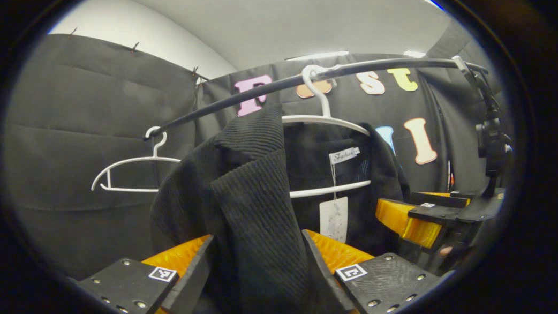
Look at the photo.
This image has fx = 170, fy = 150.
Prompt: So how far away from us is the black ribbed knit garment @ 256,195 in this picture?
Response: about 4.7 in

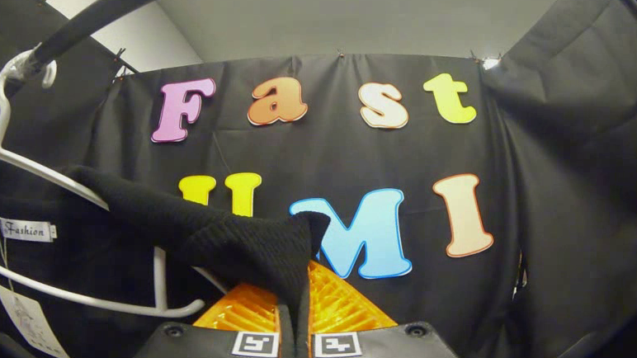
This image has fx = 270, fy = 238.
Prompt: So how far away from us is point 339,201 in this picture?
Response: about 29.4 in

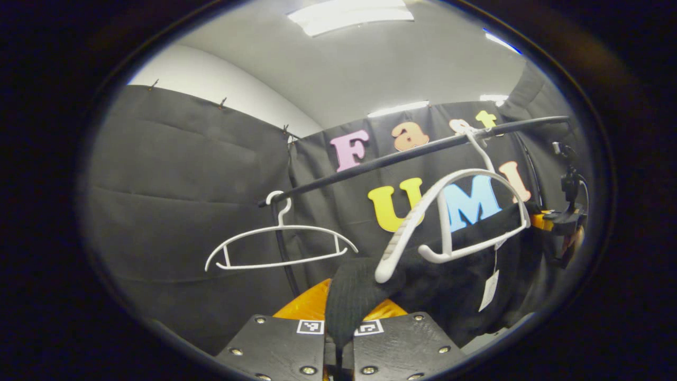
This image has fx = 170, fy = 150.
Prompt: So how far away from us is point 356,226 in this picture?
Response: about 42.9 in

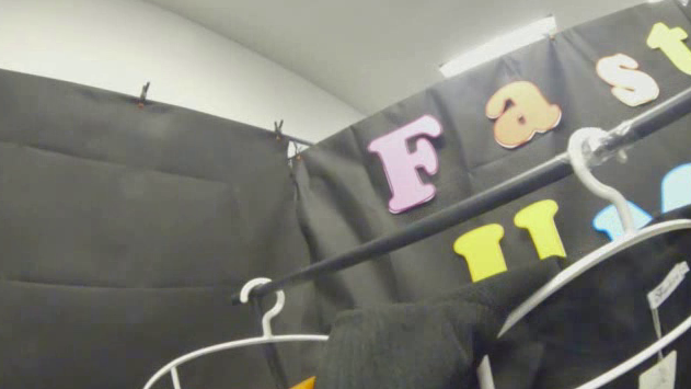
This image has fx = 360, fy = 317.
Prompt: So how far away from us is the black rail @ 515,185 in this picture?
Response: about 11.5 in

